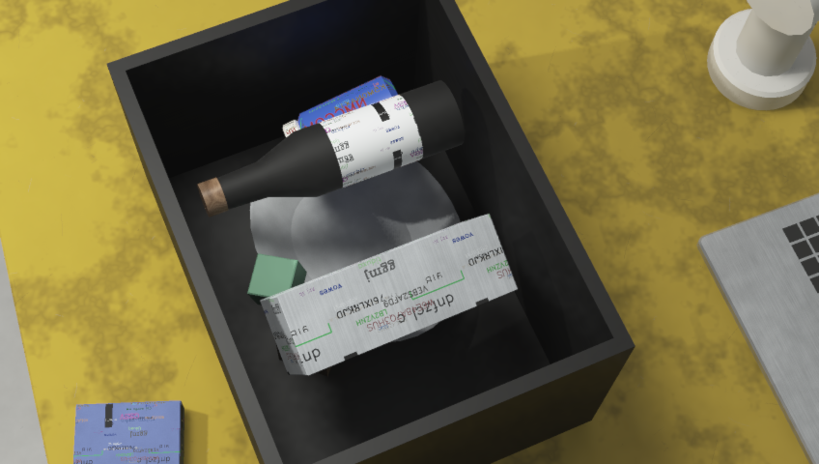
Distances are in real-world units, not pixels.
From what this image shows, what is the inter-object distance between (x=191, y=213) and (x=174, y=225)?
24.3cm

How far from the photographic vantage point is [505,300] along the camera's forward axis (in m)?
1.280

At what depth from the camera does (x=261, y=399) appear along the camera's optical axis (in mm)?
1234

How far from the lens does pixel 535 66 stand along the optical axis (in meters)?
1.388

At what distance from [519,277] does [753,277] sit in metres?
0.235

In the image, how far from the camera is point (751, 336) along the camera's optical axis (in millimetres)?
1263

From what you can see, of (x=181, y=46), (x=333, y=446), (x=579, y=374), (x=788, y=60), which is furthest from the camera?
(x=788, y=60)

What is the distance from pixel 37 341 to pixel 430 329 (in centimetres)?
37.3

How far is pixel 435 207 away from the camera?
130.3 cm

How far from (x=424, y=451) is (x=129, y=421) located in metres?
0.299

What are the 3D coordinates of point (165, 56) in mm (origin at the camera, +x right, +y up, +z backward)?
(-208, 149, -1127)

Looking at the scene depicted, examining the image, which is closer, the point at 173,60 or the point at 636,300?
the point at 173,60

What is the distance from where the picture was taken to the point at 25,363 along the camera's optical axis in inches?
83.63

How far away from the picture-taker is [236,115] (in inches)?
49.84

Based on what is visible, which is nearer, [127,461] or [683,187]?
[127,461]

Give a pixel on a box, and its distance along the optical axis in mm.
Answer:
(388, 296), 1084 mm

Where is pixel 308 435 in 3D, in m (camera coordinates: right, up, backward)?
(-0.093, -0.188, -1.222)

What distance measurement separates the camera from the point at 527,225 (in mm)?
1154
